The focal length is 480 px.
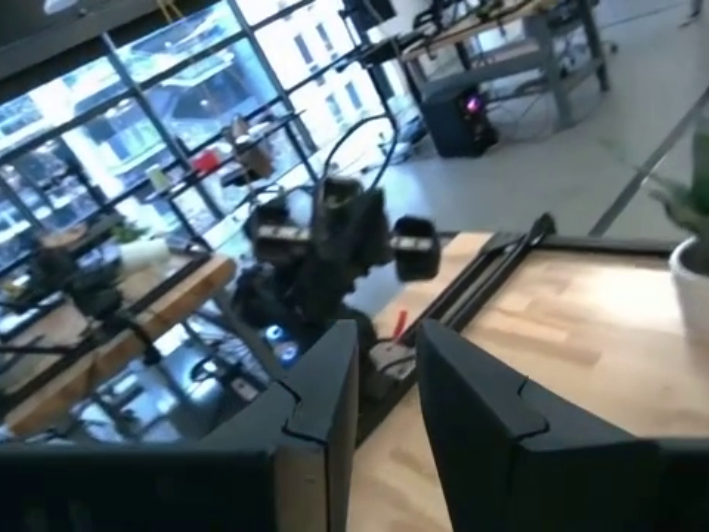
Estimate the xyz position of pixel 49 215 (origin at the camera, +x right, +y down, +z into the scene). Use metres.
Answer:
(-2.426, -0.406, 3.770)

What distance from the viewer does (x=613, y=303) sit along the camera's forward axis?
0.62 metres

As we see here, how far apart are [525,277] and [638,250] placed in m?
0.16

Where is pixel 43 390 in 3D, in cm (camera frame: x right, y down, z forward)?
(-91.4, 36.7, 139.4)

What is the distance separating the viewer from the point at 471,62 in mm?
3427

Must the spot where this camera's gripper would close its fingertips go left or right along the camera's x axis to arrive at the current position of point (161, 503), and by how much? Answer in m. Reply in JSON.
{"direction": "left", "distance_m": 0.023}

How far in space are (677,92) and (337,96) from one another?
2745 millimetres

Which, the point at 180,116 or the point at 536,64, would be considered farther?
the point at 180,116

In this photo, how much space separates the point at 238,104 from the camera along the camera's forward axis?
4402 millimetres

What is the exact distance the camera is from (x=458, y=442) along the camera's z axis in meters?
0.08

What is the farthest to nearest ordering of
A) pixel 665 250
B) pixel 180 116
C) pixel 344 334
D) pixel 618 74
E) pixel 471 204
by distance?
pixel 180 116 → pixel 618 74 → pixel 471 204 → pixel 665 250 → pixel 344 334

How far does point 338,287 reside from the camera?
19.42 inches

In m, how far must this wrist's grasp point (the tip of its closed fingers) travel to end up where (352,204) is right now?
0.33

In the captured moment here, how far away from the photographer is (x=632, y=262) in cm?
66.6

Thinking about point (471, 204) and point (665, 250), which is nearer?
point (665, 250)

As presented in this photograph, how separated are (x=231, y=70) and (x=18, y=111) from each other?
1.73m

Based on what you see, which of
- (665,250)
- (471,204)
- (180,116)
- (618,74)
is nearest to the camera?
(665,250)

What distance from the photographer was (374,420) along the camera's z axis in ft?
2.12

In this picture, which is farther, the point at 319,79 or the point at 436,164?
the point at 319,79

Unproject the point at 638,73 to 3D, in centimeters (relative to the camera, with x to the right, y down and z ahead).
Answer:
(191.5, -129.8, 323.3)

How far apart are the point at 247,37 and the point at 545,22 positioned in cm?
264.3

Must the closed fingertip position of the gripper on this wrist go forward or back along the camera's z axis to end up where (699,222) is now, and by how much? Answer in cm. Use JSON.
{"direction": "forward", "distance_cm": 35.6}

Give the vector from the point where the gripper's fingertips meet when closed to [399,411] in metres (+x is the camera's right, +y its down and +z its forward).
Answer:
(0.051, 0.177, 0.537)

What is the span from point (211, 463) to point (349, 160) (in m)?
4.48

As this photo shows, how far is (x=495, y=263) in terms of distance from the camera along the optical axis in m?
0.80

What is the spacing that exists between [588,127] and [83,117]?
3757mm

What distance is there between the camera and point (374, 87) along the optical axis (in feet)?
13.93
